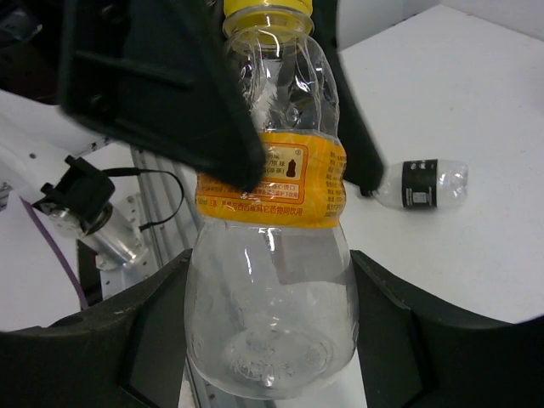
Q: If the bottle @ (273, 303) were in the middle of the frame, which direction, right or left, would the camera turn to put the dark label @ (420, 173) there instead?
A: right
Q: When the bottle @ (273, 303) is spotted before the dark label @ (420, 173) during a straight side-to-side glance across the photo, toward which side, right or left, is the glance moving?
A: right
